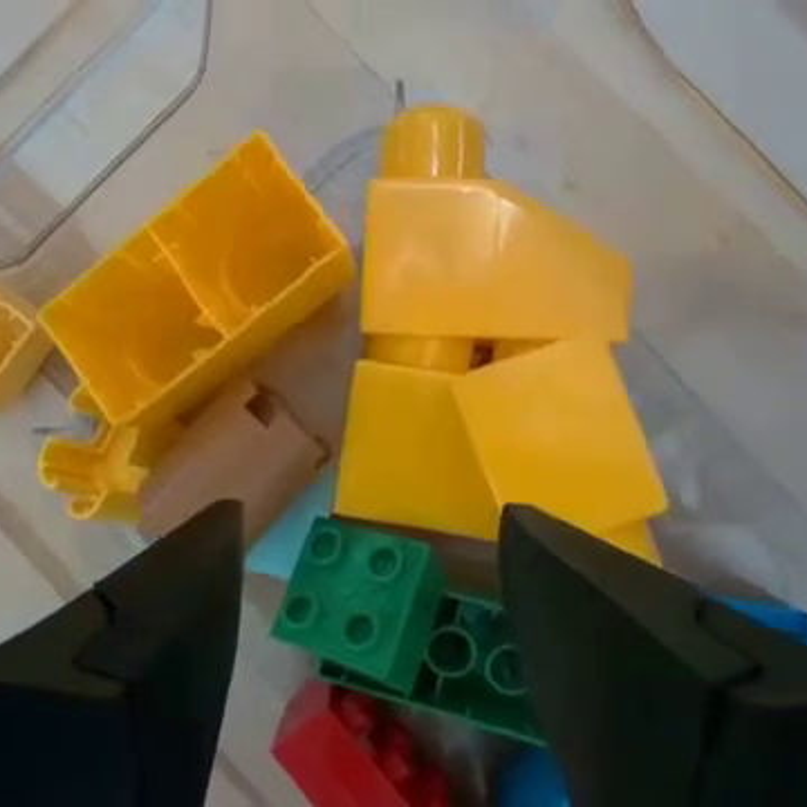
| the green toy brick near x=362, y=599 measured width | 0.036 m |
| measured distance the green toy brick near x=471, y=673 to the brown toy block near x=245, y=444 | 0.082 m |
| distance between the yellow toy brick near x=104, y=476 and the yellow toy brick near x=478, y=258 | 0.111 m |
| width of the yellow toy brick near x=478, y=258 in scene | 0.037 m |
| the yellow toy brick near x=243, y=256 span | 0.068 m |
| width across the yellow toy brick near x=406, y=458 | 0.031 m |
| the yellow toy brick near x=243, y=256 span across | 0.040 m |
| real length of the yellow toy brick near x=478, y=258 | 0.064 m |
